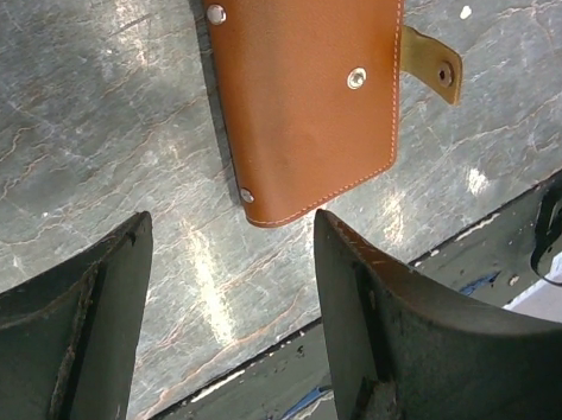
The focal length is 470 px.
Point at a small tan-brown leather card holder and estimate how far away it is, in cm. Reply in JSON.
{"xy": [314, 44], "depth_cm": 16.7}
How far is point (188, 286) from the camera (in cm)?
20.9
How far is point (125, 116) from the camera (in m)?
0.161
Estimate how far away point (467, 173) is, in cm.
28.6
